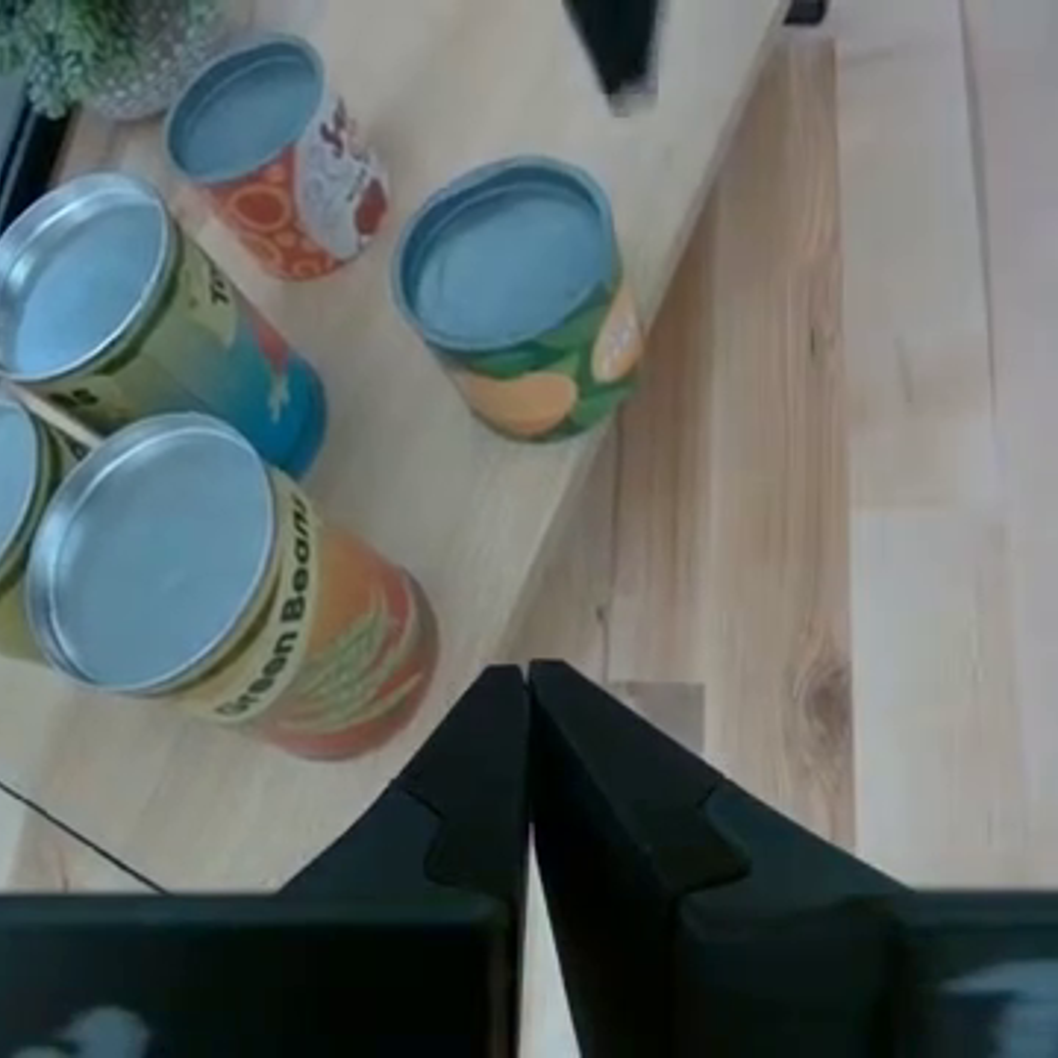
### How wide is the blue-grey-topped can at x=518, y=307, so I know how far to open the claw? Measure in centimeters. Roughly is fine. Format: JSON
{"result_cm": 6}

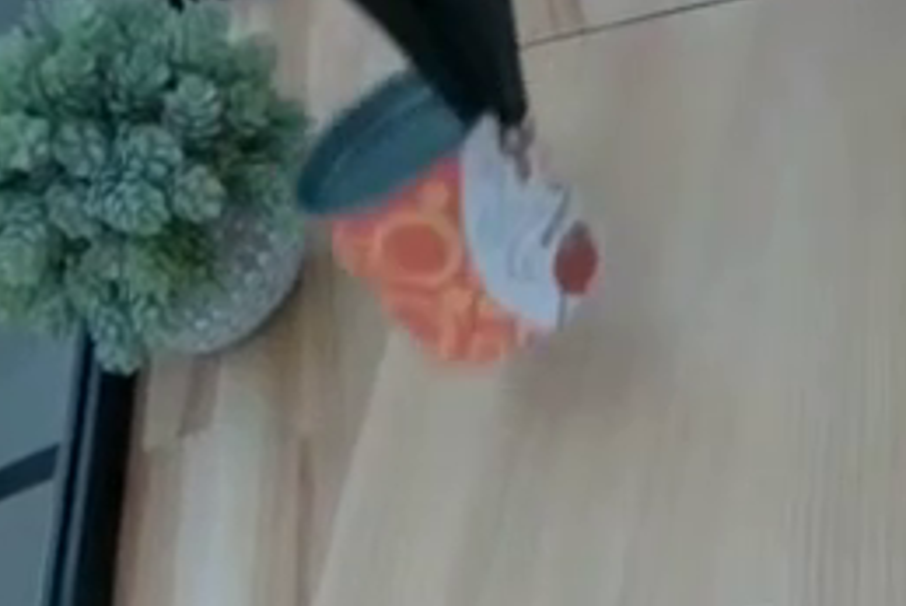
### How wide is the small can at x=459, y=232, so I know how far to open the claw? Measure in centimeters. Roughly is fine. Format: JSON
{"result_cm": 5}

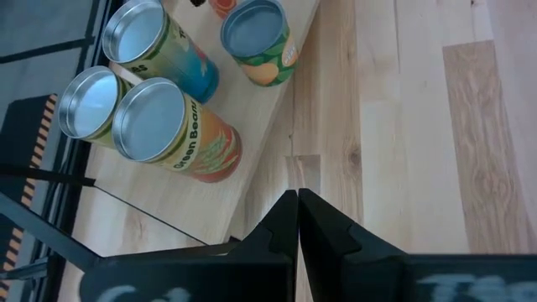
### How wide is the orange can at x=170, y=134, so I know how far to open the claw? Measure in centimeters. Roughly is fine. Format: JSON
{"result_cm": 6}

